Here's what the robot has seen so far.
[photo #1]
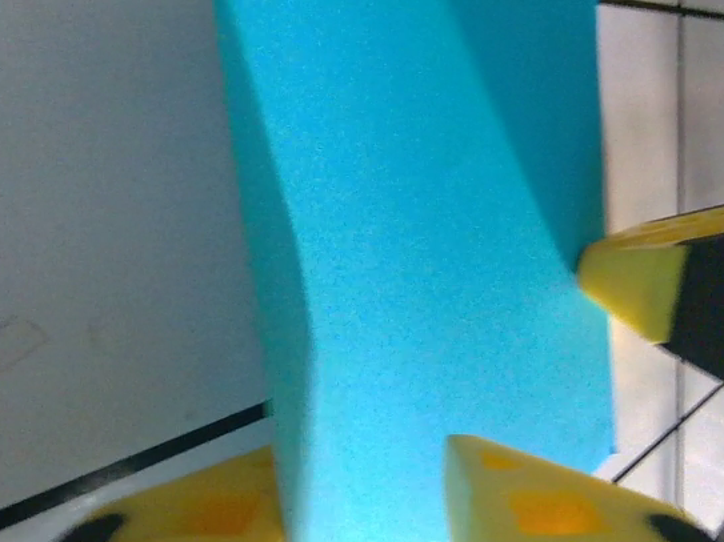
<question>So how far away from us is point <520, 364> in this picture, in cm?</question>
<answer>approximately 17.6 cm</answer>
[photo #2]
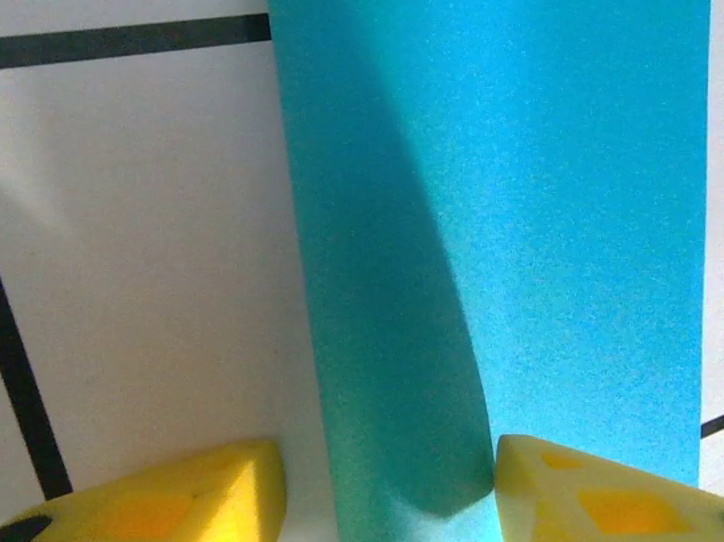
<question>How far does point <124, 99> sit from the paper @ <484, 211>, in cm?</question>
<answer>approximately 6.0 cm</answer>
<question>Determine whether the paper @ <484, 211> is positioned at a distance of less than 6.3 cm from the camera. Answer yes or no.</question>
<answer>no</answer>
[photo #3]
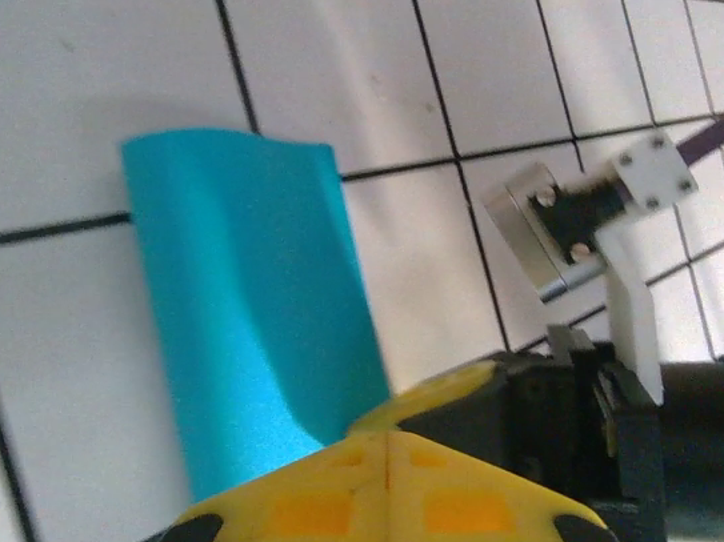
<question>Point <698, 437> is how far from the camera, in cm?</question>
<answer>approximately 14.4 cm</answer>
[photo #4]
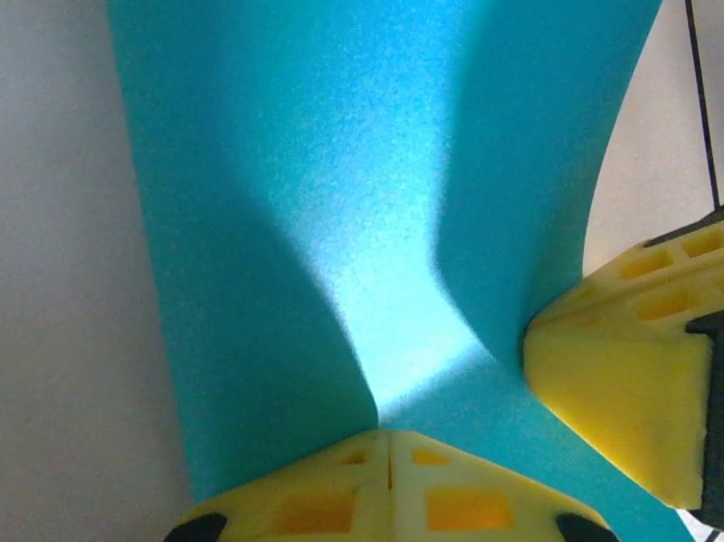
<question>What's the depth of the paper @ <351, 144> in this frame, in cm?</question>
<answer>approximately 8.5 cm</answer>
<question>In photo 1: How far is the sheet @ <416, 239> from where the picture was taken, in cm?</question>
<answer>approximately 14.2 cm</answer>
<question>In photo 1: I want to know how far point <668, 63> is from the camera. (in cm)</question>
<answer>approximately 22.3 cm</answer>
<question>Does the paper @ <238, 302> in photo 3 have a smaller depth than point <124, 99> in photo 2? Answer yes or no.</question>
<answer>no</answer>
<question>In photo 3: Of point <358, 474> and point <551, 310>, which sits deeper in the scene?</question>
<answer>point <551, 310></answer>
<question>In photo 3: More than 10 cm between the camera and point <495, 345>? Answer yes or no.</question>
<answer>yes</answer>
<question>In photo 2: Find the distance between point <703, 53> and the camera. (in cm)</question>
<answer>approximately 10.4 cm</answer>
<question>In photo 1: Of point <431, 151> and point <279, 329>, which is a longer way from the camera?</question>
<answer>point <431, 151></answer>
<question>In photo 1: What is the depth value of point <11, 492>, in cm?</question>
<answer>approximately 9.5 cm</answer>
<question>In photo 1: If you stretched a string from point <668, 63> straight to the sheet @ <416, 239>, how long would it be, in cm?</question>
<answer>approximately 16.5 cm</answer>
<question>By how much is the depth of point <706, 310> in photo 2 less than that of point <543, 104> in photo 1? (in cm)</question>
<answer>5.3 cm</answer>
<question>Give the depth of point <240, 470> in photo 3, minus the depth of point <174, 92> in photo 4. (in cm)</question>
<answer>10.5 cm</answer>
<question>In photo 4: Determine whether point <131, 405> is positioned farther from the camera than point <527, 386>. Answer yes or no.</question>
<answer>no</answer>
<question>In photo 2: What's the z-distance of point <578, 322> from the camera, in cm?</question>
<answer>approximately 10.5 cm</answer>
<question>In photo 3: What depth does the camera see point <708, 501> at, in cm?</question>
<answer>approximately 14.1 cm</answer>
